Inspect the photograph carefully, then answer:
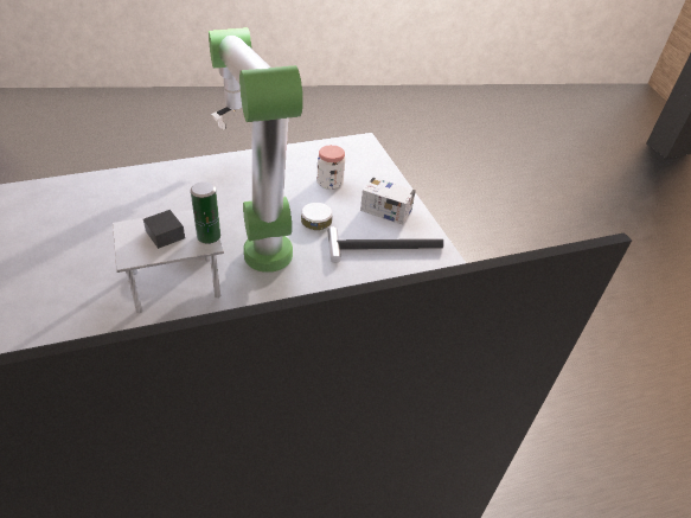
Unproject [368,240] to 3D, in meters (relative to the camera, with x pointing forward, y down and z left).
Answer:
(1.476, -0.049, -0.055)

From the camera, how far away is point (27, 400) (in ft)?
2.468

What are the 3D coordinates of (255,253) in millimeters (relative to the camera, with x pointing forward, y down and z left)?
(1395, -15, 223)

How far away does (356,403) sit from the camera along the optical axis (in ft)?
3.401

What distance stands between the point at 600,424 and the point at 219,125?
173.8 cm

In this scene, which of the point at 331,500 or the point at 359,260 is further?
the point at 359,260

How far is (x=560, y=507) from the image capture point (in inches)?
76.70

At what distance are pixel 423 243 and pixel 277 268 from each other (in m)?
0.381

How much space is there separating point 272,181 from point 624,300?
6.833 feet

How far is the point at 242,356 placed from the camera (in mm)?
842

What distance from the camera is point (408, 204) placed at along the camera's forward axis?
154.9 cm

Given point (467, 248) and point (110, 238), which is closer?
point (110, 238)

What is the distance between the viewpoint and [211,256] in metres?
1.234

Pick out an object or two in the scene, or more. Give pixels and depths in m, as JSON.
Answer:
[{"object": "jar", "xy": [331, 166], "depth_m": 1.614}, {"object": "can", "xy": [205, 212], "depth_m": 1.173}, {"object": "box", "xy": [164, 229], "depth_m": 1.206}]

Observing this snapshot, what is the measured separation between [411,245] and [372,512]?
2.193ft

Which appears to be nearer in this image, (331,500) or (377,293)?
(377,293)

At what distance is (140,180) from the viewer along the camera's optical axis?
164.6cm

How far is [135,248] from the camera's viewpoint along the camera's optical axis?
1210mm
